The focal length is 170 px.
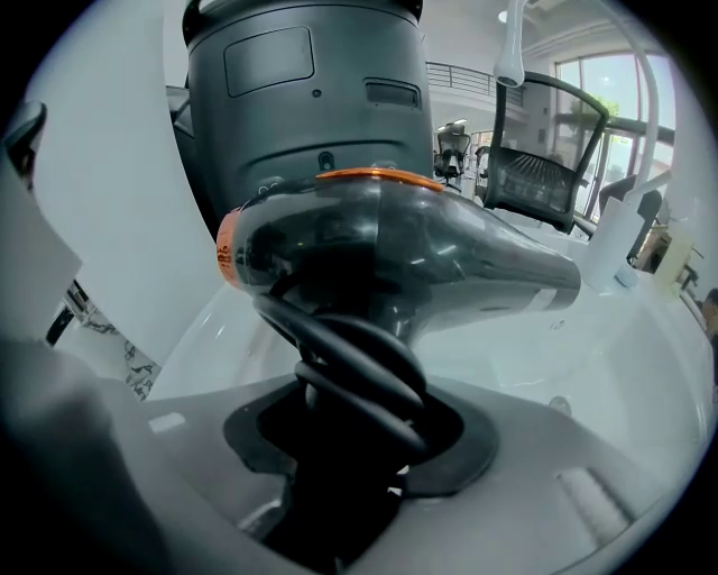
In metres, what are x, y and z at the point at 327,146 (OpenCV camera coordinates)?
(-0.061, -0.263, 0.259)

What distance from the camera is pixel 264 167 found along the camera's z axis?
0.852 ft

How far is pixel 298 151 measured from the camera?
0.254 meters

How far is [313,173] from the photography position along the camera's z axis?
0.285 meters

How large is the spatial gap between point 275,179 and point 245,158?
0.245ft

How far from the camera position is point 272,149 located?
24.3cm

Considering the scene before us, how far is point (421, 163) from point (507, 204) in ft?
1.969

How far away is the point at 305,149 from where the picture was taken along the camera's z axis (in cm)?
25.6

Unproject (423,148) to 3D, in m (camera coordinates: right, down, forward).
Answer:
(0.138, -0.301, 0.294)

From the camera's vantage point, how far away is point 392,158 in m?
0.297

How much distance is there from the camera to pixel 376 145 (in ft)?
0.898

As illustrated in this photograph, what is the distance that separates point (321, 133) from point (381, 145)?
119mm

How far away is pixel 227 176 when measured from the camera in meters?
0.252

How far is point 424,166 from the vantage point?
32.1 cm

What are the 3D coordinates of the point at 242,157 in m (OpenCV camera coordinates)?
(-0.223, -0.248, 0.238)
